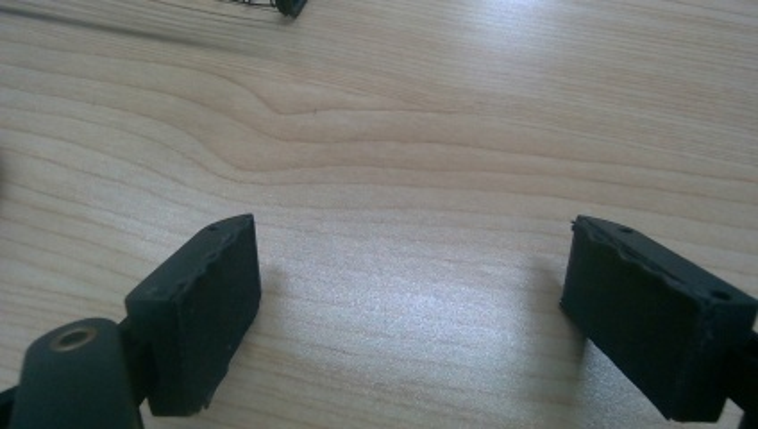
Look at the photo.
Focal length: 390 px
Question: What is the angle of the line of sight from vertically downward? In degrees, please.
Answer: 28

